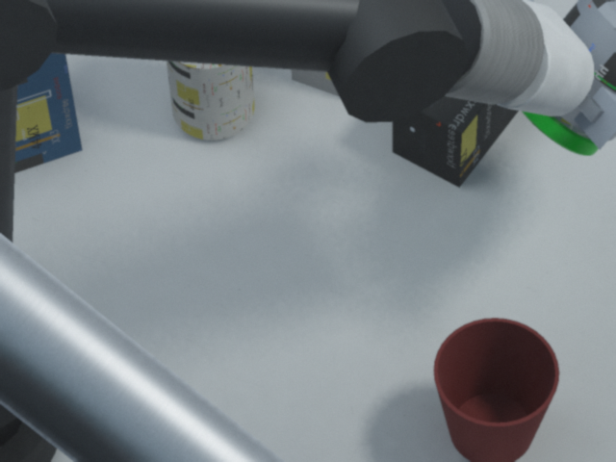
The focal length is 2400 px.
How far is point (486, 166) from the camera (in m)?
1.94
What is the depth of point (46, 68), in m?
1.85
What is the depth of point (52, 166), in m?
1.95
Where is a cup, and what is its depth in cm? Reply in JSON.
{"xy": [495, 387], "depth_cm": 180.9}
